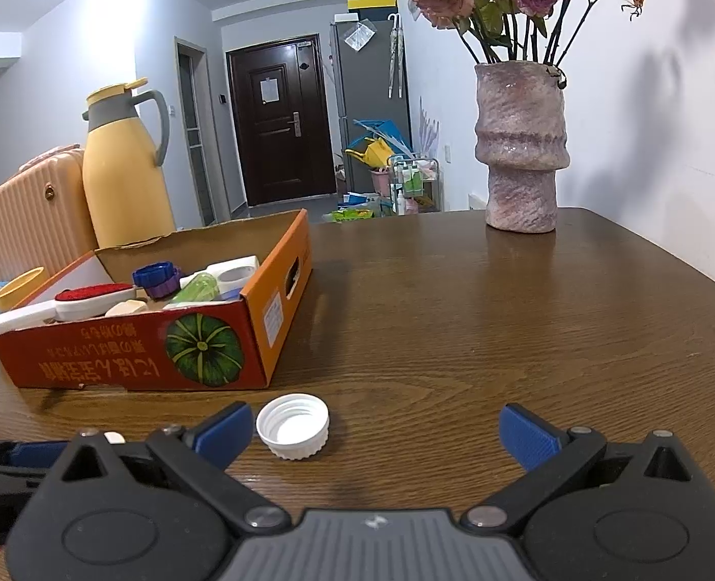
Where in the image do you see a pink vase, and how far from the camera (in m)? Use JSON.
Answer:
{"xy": [521, 152], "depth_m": 0.429}

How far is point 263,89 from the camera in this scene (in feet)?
13.27

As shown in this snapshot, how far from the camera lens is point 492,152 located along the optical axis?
45.7 centimetres

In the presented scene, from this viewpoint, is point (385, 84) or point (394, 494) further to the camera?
point (385, 84)

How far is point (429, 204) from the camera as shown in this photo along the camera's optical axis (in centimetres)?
203.5

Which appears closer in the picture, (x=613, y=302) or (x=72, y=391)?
(x=72, y=391)

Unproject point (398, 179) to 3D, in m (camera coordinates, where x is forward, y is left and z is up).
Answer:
(1.971, -0.213, 0.599)

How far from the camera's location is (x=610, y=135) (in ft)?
1.63

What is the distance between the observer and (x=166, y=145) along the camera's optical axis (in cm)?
50.1

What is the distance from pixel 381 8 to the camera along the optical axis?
7.972 ft

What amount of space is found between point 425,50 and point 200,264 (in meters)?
2.02

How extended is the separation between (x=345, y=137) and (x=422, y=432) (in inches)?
115.68

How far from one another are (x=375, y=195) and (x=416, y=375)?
2660 millimetres

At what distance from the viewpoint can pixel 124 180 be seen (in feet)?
1.55

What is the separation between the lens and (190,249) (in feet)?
1.45

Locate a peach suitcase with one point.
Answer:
[31, 214]

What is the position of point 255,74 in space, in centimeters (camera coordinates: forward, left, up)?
(395.4, 126.5, 264.3)

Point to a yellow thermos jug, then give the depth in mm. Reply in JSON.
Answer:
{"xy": [124, 173], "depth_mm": 470}

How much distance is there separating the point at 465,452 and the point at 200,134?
4268 mm
